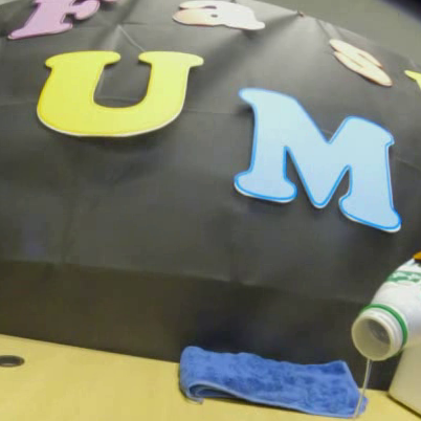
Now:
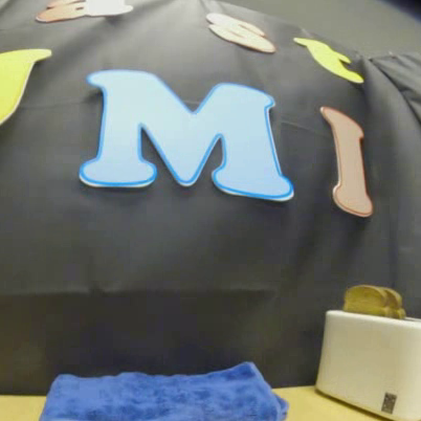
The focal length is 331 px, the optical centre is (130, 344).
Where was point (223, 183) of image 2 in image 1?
[347, 210]
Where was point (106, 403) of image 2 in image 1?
[237, 374]
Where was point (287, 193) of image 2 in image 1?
[395, 226]
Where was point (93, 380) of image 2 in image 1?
[218, 355]
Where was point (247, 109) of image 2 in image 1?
[371, 144]
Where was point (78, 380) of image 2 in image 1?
[206, 353]
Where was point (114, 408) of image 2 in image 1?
[244, 379]
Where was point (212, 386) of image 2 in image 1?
[312, 375]
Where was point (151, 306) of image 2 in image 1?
[277, 302]
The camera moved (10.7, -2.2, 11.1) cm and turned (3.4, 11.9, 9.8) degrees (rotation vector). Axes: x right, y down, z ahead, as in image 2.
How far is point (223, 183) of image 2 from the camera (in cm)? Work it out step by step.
Same point in image 1: (347, 210)
Lens distortion: too large to triangulate
Depth by eye ≈ 51.4 cm
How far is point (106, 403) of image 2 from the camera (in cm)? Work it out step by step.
Same point in image 1: (237, 374)
Lens distortion: too large to triangulate
Depth by eye ≈ 44.6 cm
